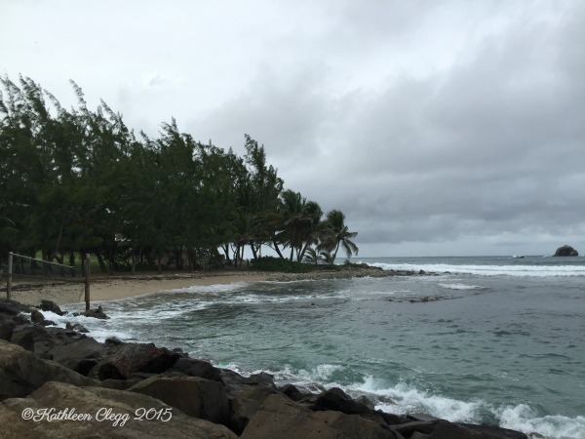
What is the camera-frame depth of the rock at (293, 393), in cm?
676.2
